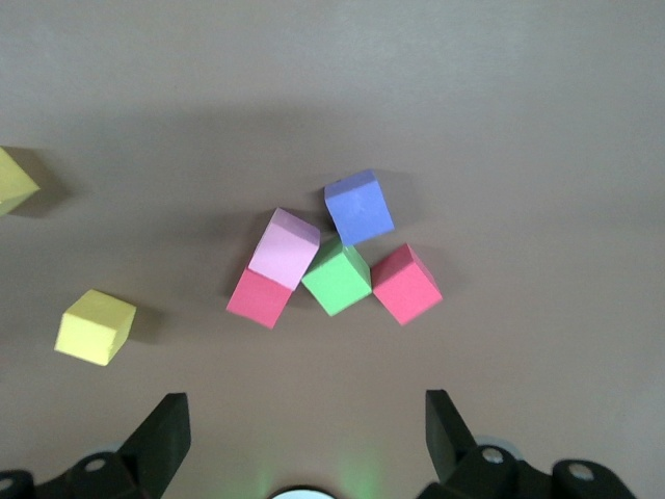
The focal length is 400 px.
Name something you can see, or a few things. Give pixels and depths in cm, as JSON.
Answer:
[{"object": "yellow blocks", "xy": [95, 326], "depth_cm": 48.3}]

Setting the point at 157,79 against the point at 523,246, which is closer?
the point at 157,79

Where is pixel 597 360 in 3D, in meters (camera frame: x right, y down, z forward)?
(0.378, 0.157, 0.572)

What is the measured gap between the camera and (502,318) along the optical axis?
0.546 m

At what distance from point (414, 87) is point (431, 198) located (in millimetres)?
127

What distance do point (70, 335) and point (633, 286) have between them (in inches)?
28.29

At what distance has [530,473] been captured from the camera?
103mm

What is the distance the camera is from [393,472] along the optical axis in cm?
66.0

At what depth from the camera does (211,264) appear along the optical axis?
0.515 meters

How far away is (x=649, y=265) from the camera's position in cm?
51.4

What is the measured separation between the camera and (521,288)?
52.8 cm

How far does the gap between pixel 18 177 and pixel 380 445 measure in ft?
2.011

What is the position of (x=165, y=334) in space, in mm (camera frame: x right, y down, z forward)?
(-235, 115, 556)

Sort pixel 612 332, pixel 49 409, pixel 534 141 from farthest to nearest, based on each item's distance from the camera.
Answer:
pixel 49 409, pixel 612 332, pixel 534 141

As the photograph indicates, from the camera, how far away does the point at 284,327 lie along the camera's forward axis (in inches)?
21.75

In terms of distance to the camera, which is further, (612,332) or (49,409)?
(49,409)

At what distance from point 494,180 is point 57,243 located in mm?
544

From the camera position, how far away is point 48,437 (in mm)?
630
